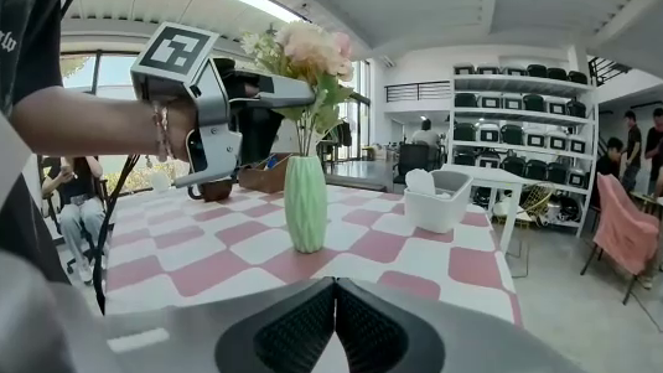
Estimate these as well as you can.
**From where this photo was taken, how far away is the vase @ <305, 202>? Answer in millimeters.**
215

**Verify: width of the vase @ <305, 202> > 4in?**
no

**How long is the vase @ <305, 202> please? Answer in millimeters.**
124

